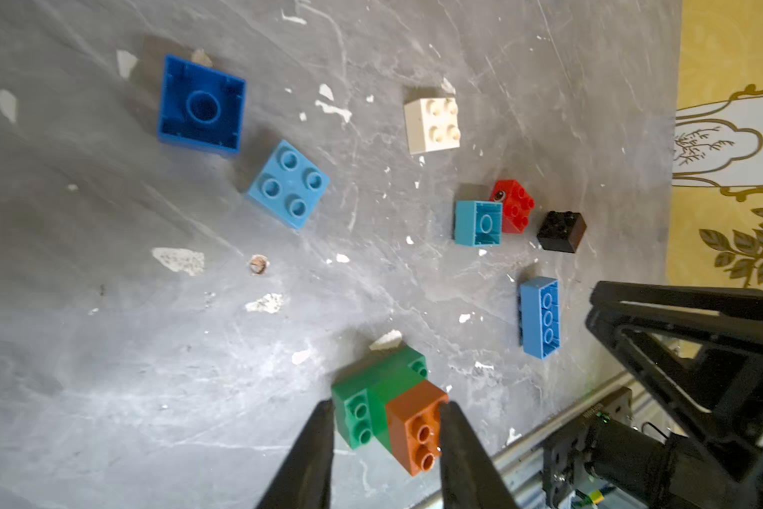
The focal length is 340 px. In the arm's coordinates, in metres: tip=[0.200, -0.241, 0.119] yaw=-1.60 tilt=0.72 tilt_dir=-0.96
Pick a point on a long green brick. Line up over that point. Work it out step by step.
Long green brick: at (361, 393)
Going straight down, the gripper lands at: (267, 317)
Error right in the picture ≈ 0.048 m
Error up in the picture ≈ -0.047 m
Picture right, in the arm's axes = (cos(yaw), sin(yaw)) = (cos(-1.60), sin(-1.60)) = (-0.029, -1.000)
Picture up, in the arm's axes = (-sin(yaw), cos(yaw)) = (1.000, -0.029)
Move = error right × picture right + error up × picture up = 0.048 × (-0.029, -1.000) + (-0.047) × (1.000, -0.029) = (-0.048, -0.047) m
Target = tip + move = (0.200, -0.241) + (-0.048, -0.047) = (0.152, -0.288) m
Distance to move = √((-0.048)² + (-0.047)²) = 0.067 m
Lined up already (within 0.02 m)? 0.067 ≥ 0.02, so no
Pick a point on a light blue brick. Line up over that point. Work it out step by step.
Light blue brick: at (288, 186)
Going straight down, the gripper lands at: (267, 317)
Error right in the picture ≈ 0.006 m
Error up in the picture ≈ 0.067 m
Picture right, in the arm's axes = (cos(yaw), sin(yaw)) = (cos(-1.60), sin(-1.60)) = (-0.029, -1.000)
Picture up, in the arm's axes = (-sin(yaw), cos(yaw)) = (1.000, -0.029)
Move = error right × picture right + error up × picture up = 0.006 × (-0.029, -1.000) + 0.067 × (1.000, -0.029) = (0.067, -0.008) m
Target = tip + move = (0.200, -0.241) + (0.067, -0.008) = (0.267, -0.249) m
Distance to move = √(0.067² + (-0.008)²) = 0.067 m
Lined up already (within 0.02 m)? 0.067 ≥ 0.02, so no
